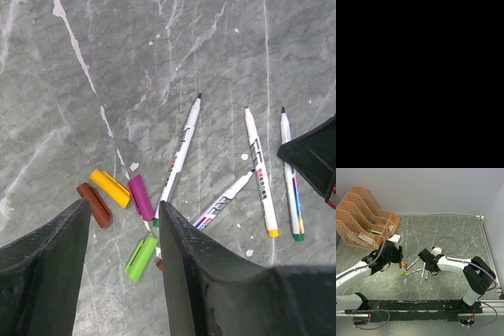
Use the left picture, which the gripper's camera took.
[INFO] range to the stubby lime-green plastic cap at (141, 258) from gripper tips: 13.6cm
